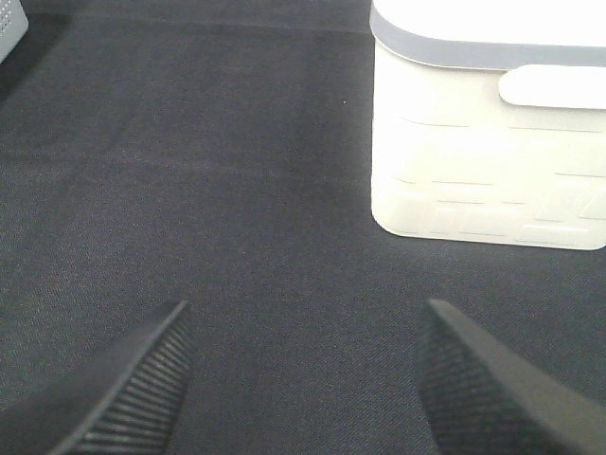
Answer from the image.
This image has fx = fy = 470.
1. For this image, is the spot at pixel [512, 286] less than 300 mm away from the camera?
No
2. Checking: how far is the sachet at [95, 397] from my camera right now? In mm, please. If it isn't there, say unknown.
unknown
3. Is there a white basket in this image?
Yes
